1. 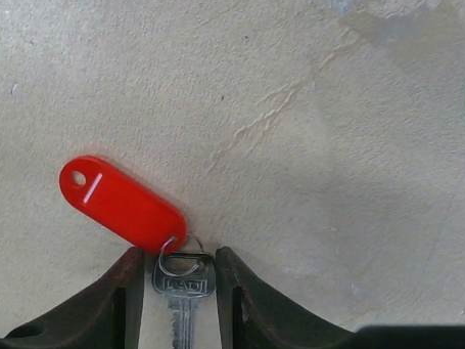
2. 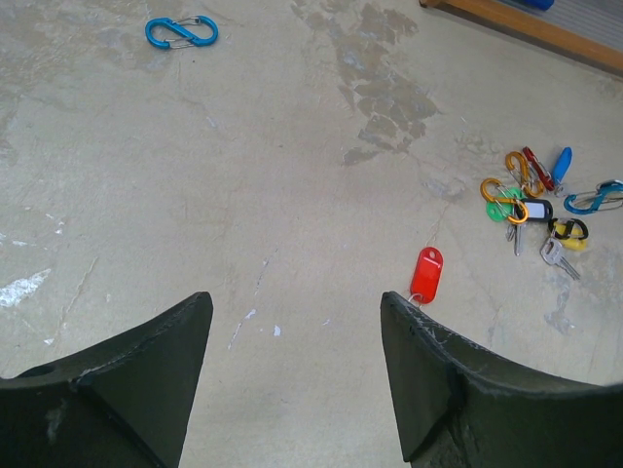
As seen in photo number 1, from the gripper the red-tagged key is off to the left.
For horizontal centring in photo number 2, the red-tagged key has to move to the left.
